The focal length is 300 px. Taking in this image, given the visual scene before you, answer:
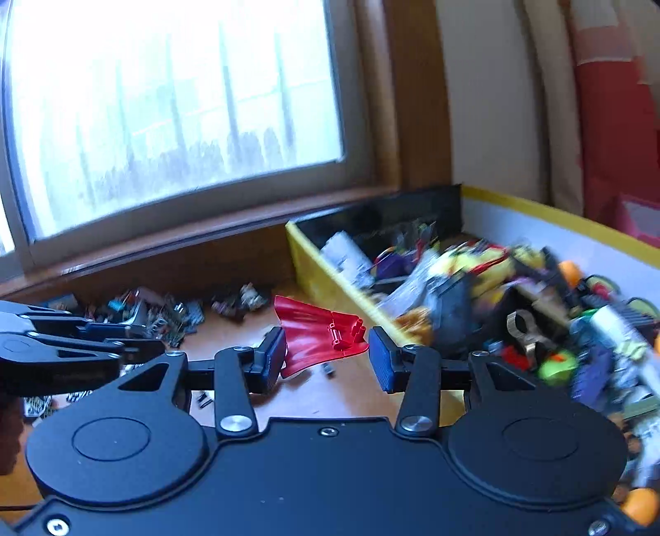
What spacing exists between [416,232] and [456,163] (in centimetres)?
23.5

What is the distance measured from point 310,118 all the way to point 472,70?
12.93 inches

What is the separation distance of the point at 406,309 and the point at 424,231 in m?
0.16

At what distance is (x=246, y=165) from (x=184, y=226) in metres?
0.15

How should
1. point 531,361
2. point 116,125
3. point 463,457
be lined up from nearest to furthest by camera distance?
point 463,457, point 531,361, point 116,125

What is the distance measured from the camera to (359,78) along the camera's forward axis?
0.47 meters

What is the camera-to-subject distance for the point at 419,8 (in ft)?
1.17

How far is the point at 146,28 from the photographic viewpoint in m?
0.35

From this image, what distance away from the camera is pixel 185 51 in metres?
0.40

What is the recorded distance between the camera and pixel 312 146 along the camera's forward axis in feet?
1.72

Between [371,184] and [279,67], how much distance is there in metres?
0.27

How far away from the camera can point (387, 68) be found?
0.40 meters

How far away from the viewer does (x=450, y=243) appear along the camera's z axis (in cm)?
49.0

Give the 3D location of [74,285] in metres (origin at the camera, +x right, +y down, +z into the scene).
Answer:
(-0.385, 0.040, 0.349)

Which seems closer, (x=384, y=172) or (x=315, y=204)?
(x=315, y=204)

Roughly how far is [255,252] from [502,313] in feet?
1.09

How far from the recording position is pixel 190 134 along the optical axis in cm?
45.7

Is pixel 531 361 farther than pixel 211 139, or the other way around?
pixel 211 139

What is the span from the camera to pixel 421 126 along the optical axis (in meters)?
0.44

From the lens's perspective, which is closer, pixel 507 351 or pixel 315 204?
pixel 507 351

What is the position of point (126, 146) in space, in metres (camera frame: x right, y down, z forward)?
(-0.349, -0.195, 0.424)

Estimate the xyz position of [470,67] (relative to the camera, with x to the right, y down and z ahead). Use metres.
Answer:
(0.273, -0.365, 0.455)

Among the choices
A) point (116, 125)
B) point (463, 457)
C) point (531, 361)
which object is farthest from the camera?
point (116, 125)
